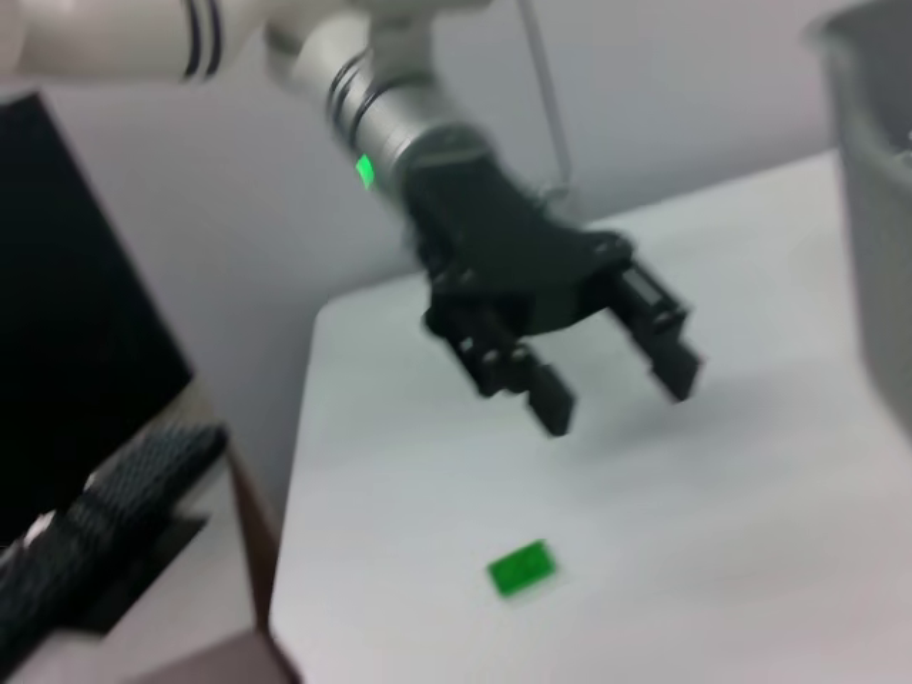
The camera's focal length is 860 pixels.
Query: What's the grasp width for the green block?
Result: around 0.018 m
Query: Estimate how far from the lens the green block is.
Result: around 0.412 m
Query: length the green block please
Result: around 0.032 m
